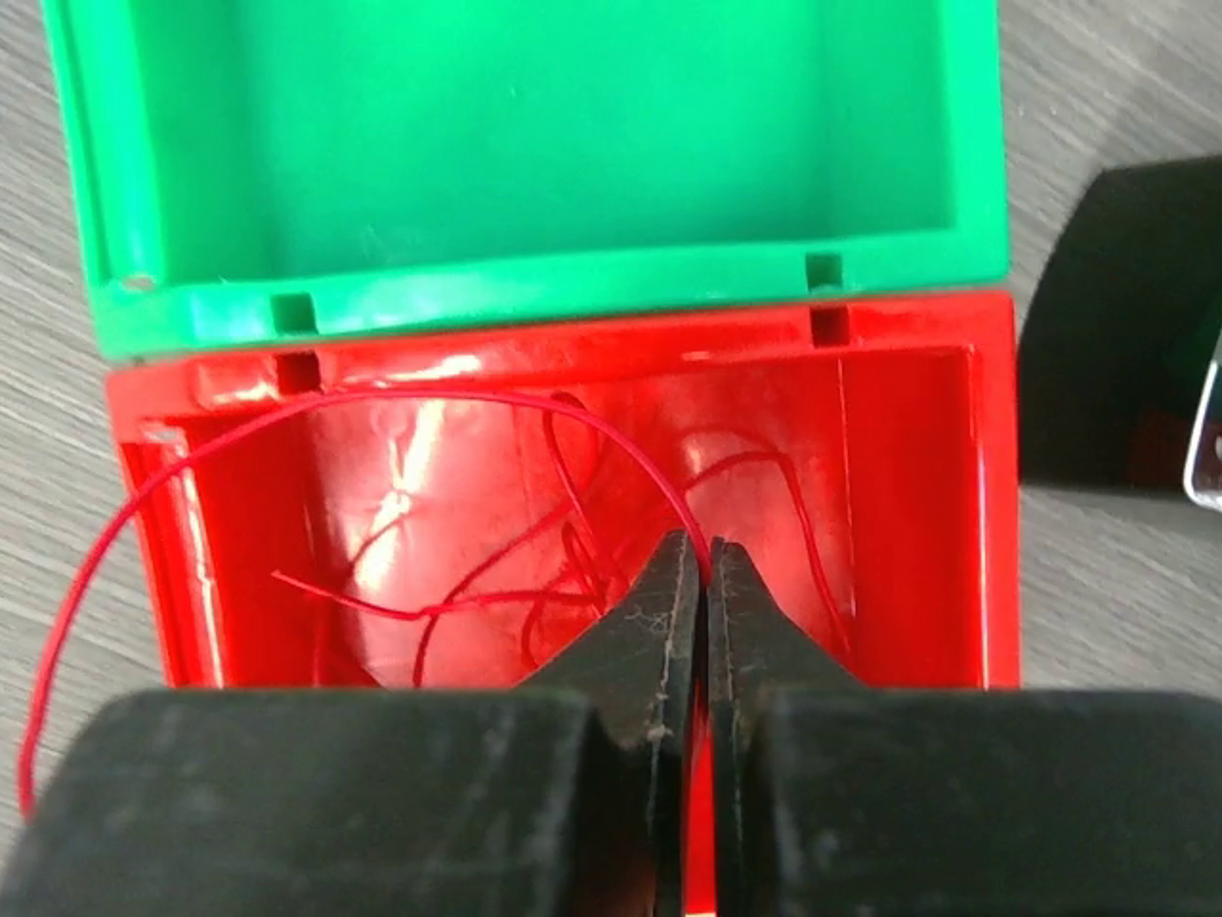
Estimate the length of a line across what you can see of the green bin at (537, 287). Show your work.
Real size ≈ 18.1 cm
Edge pixels: (72, 182), (1004, 130)
Size in the image = sqrt((1004 - 72)^2 + (182 - 130)^2) = 933 px
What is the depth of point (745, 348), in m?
0.145
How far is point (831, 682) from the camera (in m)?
0.083
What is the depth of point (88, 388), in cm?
20.3
